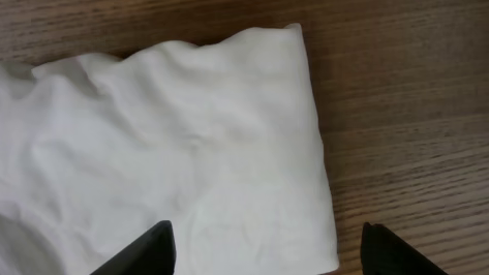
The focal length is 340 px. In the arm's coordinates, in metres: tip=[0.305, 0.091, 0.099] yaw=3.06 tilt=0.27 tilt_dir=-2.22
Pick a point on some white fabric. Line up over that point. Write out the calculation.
White fabric: pixel (105, 145)
Going straight down, the gripper lands at: (251, 142)
Error right in the picture ≈ -0.080 m
Error up in the picture ≈ -0.001 m
Picture right, in the arm's axes = (cos(yaw), sin(yaw)) = (cos(3.06), sin(3.06)) = (-0.997, 0.082)
Picture up, in the arm's axes = (-sin(yaw), cos(yaw)) = (-0.082, -0.997)
Move = error right × picture right + error up × picture up = -0.080 × (-0.997, 0.082) + (-0.001) × (-0.082, -0.997) = (0.080, -0.006) m
Goal = tip + move = (0.305, 0.091) + (0.080, -0.006) = (0.385, 0.085) m
Length of the move = √(0.080² + (-0.006)²) = 0.080 m
Lined up already (within 0.02 m)? 0.080 ≥ 0.02, so no
